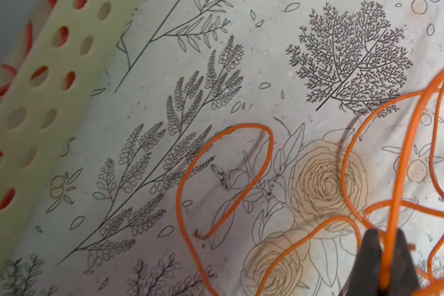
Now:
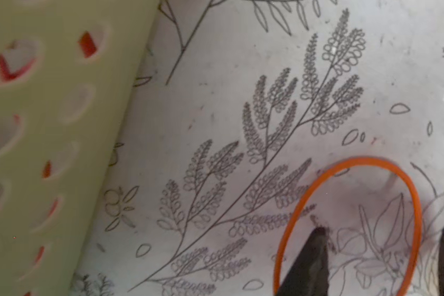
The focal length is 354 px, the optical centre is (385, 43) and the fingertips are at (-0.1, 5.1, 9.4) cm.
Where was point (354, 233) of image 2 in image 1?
[240, 171]
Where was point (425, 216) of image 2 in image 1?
[284, 151]
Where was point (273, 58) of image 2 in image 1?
[188, 66]
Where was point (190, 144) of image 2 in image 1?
[127, 129]
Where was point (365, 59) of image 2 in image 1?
[243, 60]
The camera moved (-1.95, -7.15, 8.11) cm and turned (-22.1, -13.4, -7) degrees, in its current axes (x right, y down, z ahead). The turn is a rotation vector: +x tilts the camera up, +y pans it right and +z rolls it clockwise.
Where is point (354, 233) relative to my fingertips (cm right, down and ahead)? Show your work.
In image 1: (240, 171)
Lens distortion: small
Without the rotation = (240, 171) rotated by (22.1, 13.4, 7) degrees = (330, 14)
Shift in y = 14 − 233 = -219 px
Pixels from centre = 14 − 43 = -29 px
Depth = (focal length × move down − pixels from centre × move ahead) / shift = (354 × (-7.15) − (-29) × 8.11) / (-219) = (-2531.1 − (-235.19)) / (-219) = -2295.91 / (-219) = 10.5 cm
Right of the camera ≈ -0.9 cm
Down from the camera ≈ 5.2 cm
Offset = (right, down, depth) − fingertips = (-0.9, 5.2, 10.5) − (-0.1, 5.1, 9.4) = (-0.8, 0.1, 1.1) cm
Between the fingers? maybe
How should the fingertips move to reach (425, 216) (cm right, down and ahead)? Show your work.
In image 1: (284, 151)
Lens distortion: small
Without the rotation = (284, 151) rotated by (22.1, 13.4, 7) degrees = (369, 2)
Shift in y = 2 − 216 = -214 px
Pixels from centre = 2 − 43 = -41 px
Depth = (focal length × move down − pixels from centre × move ahead) / shift = (354 × (-7.15) − (-41) × 8.11) / (-214) = (-2531.1 − (-332.51)) / (-214) = -2198.59 / (-214) = 10.3 cm
Right of the camera ≈ 1.2 cm
Down from the camera ≈ 4.7 cm
Offset = (right, down, depth) − fingertips = (1.2, 4.7, 10.3) − (-0.1, 5.1, 9.4) = (1.3, -0.4, 0.9) cm
Between the fingers? maybe
